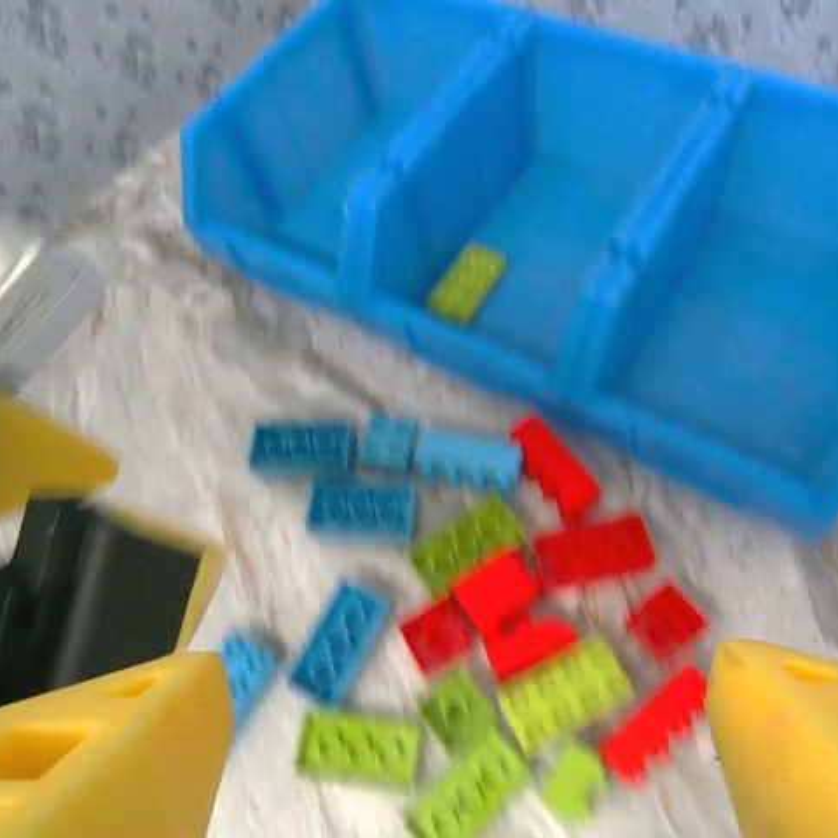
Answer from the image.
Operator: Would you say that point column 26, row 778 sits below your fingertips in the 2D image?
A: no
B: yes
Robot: B
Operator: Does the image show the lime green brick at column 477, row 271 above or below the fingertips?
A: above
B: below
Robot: A
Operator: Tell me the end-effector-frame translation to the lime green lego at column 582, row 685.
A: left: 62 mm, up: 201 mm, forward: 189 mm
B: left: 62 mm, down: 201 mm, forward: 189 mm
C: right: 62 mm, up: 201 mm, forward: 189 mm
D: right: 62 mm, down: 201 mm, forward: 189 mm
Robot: D
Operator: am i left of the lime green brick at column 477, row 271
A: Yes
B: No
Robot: A
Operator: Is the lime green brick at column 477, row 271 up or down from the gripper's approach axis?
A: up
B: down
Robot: B
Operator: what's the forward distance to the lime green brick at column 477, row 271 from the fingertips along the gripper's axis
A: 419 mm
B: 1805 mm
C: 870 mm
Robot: A
